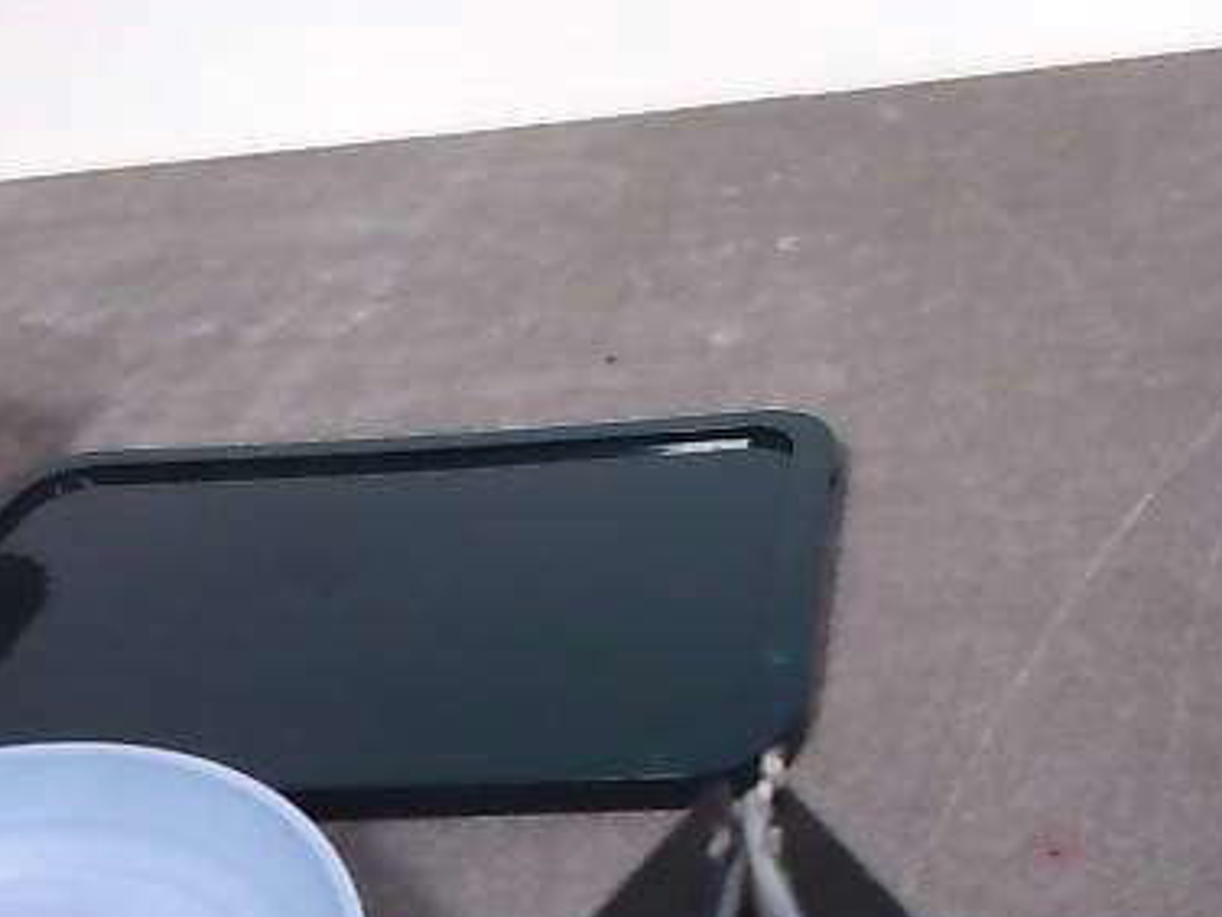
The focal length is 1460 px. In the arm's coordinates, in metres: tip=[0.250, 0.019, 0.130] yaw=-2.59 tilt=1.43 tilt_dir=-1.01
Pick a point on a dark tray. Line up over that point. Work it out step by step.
Dark tray: at (381, 612)
Where the gripper would land: below the image
Offset right in the image: about -0.108 m
Offset up in the image: about 0.226 m
Image right, in the arm's axes = (cos(yaw), sin(yaw)) = (cos(-2.59), sin(-2.59)) = (-0.852, -0.524)
Image up, in the arm's axes = (-sin(yaw), cos(yaw)) = (0.524, -0.852)
Move = offset right * image right + offset up * image up = -0.108 * (-0.852, -0.524) + 0.226 * (0.524, -0.852) = (0.210, -0.136) m
Goal = tip + move = (0.250, 0.019) + (0.210, -0.136) = (0.460, -0.117) m
Distance to move = sqrt(0.210^2 + (-0.136)^2) = 0.250 m
Lined up to begin with (within 0.02 m)? 0.250 >= 0.02, so no
